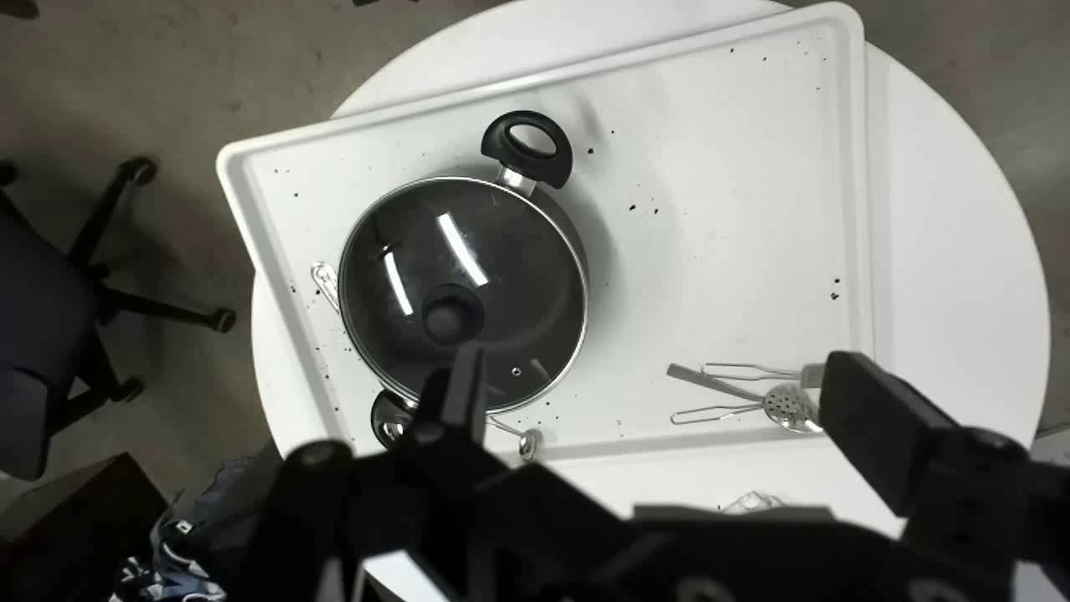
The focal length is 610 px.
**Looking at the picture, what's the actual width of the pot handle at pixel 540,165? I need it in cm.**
5.3

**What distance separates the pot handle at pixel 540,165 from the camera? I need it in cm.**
52.9

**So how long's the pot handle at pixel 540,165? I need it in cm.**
7.7

